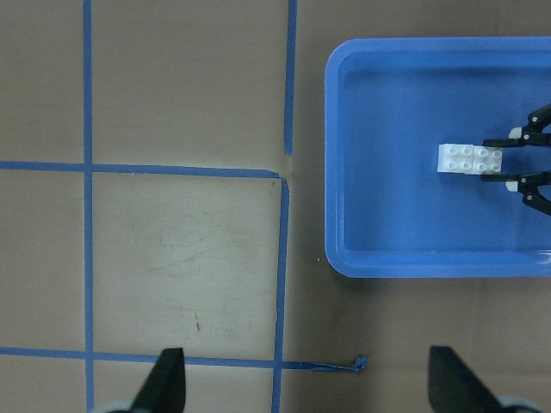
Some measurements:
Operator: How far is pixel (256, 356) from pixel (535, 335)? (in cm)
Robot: Roughly 34.8 cm
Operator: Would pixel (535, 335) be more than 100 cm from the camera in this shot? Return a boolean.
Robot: False
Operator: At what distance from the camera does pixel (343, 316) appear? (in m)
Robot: Roughly 0.497 m
